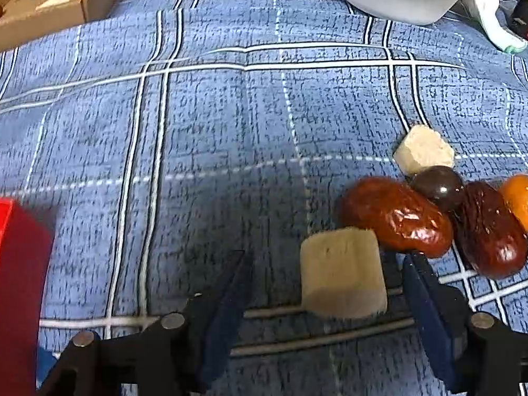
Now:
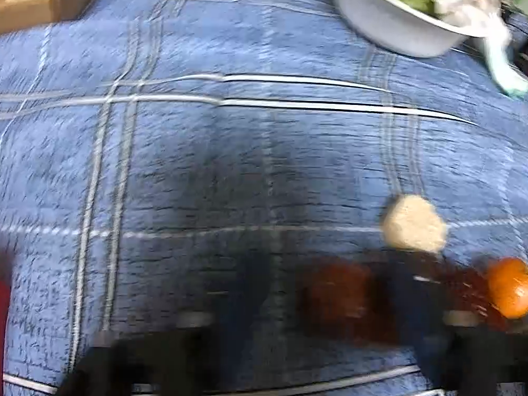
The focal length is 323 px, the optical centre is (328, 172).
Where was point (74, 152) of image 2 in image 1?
[115, 119]
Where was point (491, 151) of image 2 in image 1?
[489, 92]
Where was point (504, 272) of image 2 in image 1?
[515, 182]
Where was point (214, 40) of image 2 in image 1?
[230, 23]
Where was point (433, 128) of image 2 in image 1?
[433, 75]
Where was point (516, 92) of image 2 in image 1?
[511, 48]
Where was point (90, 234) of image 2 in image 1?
[132, 181]
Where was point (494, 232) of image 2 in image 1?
[503, 163]
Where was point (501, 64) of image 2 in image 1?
[494, 25]
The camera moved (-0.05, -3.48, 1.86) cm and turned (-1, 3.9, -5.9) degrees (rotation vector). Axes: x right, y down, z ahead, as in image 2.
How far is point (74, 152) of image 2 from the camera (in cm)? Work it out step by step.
In image 1: (115, 119)
Lens distortion: too large to triangulate
Depth by eye ≈ 12.2 cm
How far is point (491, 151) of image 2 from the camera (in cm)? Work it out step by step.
In image 1: (489, 92)
Lens distortion: too large to triangulate
Depth by eye ≈ 18.9 cm
